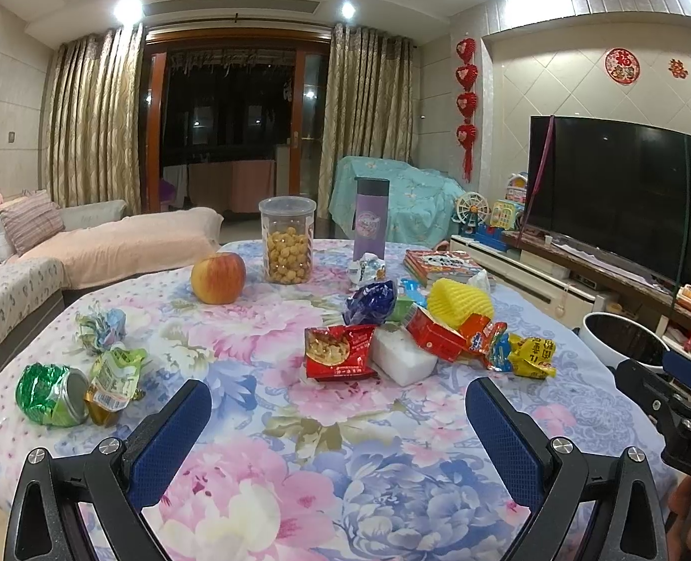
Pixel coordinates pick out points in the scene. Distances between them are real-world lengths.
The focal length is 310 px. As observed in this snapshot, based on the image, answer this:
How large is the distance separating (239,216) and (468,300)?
12.144 ft

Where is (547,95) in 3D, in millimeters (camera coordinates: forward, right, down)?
(1437, 1330, -1228)

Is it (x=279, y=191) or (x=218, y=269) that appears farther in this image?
(x=279, y=191)

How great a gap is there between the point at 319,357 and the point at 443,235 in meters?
1.980

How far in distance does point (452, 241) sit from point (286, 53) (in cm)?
249.3

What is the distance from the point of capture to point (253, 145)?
10.778 feet

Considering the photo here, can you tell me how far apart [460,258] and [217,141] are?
3.400m

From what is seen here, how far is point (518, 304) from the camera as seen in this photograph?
1.708 ft

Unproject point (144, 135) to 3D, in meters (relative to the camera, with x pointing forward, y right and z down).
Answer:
(2.111, -1.776, -1.327)

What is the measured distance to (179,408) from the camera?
0.081 metres

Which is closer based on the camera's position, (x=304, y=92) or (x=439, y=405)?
(x=439, y=405)

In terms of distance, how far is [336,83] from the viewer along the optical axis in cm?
234.1

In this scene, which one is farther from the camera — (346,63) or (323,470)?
(346,63)

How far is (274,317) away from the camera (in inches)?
16.59

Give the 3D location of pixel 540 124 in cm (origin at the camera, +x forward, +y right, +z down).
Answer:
(137.4, 114.4, -92.5)

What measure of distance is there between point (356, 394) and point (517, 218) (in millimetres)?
1847

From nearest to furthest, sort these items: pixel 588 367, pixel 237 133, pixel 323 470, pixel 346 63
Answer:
pixel 323 470 < pixel 588 367 < pixel 346 63 < pixel 237 133

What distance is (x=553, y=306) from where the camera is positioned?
51.49 inches

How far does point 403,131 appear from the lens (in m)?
2.761

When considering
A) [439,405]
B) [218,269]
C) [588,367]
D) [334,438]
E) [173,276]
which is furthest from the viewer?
[173,276]

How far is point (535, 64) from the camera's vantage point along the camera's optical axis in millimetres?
1430

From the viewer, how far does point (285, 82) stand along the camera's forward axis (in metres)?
2.962

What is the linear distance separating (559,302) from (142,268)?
7.020 feet
